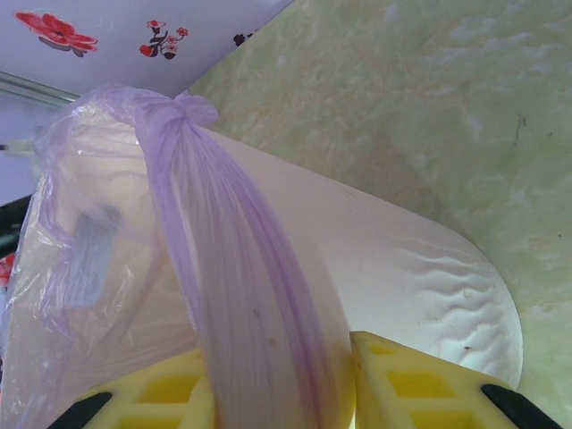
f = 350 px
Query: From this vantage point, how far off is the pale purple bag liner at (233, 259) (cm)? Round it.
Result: About 8 centimeters.
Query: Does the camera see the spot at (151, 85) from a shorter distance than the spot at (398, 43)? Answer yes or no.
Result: No.
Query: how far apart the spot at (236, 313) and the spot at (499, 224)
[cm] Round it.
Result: About 29 centimeters.
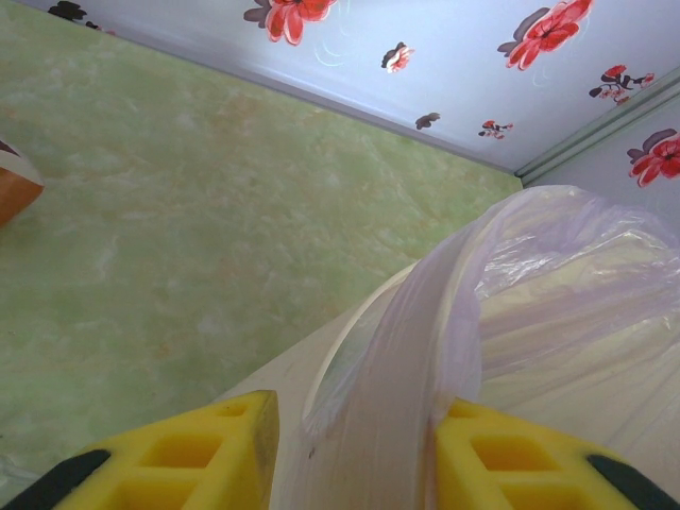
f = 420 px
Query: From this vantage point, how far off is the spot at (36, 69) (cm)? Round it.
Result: About 37 centimeters.
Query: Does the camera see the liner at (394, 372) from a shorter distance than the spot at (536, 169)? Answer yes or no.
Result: Yes.
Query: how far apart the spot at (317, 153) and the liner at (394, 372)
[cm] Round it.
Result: About 47 centimeters.
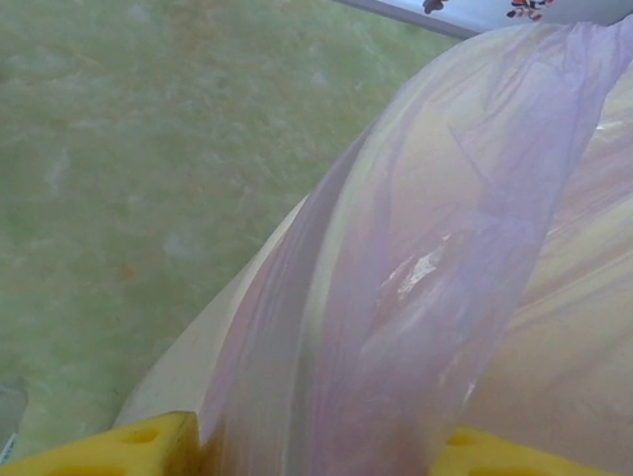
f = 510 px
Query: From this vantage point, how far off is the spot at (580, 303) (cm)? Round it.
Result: About 21 centimeters.
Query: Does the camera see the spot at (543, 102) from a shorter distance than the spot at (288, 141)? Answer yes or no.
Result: Yes.
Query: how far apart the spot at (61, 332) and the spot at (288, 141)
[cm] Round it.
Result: About 26 centimeters.
